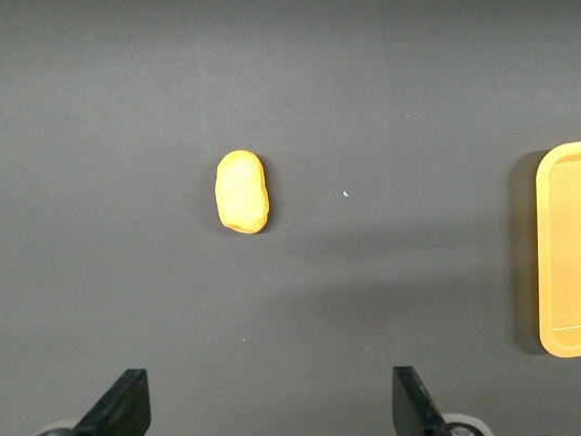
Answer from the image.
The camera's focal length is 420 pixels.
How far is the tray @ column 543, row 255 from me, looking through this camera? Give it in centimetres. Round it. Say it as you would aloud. Forty-eight centimetres.
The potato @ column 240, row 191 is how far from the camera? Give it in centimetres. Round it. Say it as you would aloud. Forty-six centimetres.
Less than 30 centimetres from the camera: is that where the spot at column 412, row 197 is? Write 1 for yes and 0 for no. 0
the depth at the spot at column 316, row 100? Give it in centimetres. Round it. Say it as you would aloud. Forty-eight centimetres.
